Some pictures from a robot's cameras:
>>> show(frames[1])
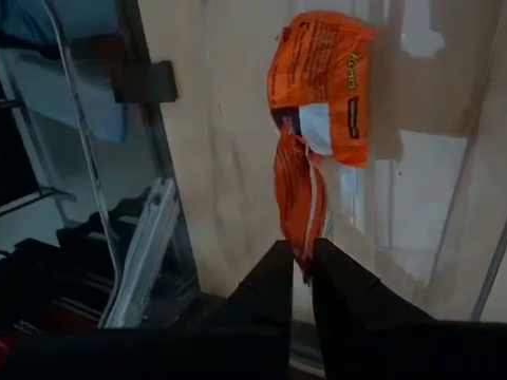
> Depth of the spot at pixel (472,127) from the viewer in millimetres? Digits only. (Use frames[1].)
152
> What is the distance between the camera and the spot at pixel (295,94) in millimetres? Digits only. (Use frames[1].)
160
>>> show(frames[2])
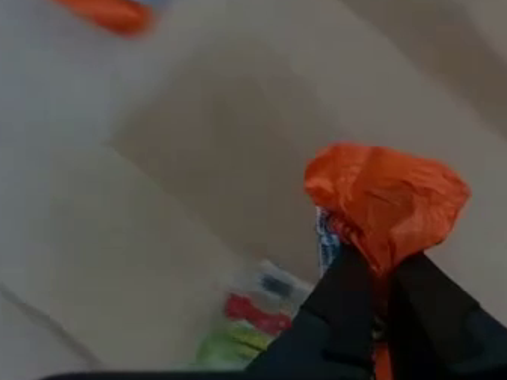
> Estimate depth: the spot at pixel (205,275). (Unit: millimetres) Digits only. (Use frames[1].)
294
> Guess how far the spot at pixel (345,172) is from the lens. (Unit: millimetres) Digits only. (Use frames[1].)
193
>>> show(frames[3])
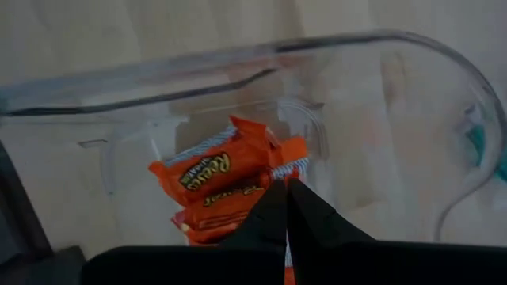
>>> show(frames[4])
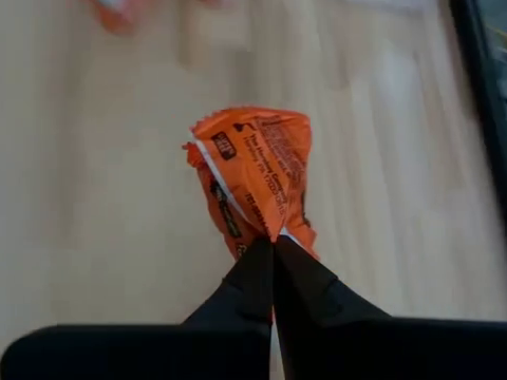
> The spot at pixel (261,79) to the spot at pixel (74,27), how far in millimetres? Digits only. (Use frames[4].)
150
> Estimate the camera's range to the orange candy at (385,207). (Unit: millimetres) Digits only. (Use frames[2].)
99
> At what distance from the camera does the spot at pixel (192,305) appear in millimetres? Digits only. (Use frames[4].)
229
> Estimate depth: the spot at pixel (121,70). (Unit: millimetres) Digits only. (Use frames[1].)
242
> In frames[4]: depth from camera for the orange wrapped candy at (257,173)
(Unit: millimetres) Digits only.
105
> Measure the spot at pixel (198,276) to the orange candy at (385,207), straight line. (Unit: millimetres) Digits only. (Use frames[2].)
60
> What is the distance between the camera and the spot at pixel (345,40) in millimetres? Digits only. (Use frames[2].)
128
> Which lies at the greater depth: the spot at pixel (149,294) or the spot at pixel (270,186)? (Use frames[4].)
spot at pixel (149,294)
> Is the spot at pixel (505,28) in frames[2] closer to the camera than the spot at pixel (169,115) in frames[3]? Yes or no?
yes
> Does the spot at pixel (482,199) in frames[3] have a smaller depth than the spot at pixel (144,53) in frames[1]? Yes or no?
yes
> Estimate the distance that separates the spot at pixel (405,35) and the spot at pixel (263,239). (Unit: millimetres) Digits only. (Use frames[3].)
160
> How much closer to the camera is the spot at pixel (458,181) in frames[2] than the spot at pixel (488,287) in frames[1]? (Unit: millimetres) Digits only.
75
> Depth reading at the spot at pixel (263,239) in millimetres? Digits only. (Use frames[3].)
59
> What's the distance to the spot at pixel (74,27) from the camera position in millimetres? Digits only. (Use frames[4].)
246
